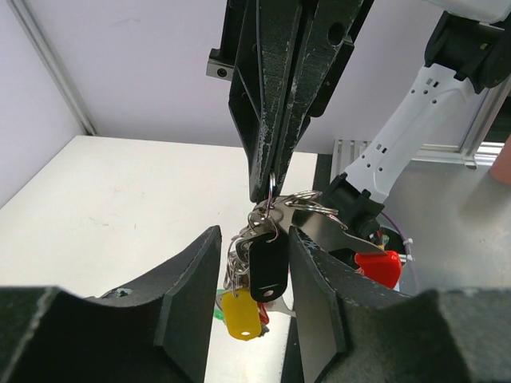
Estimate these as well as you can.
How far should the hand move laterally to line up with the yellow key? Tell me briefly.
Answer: Should be 0.7 cm to the left.
